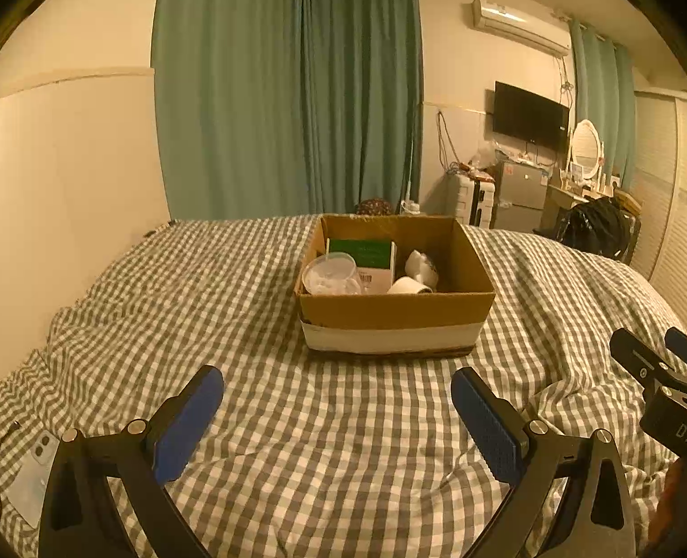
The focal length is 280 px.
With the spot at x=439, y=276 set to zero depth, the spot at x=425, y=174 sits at 1.602 metres.
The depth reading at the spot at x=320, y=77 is 1.778 metres.
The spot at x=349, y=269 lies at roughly 0.293 metres from the camera.
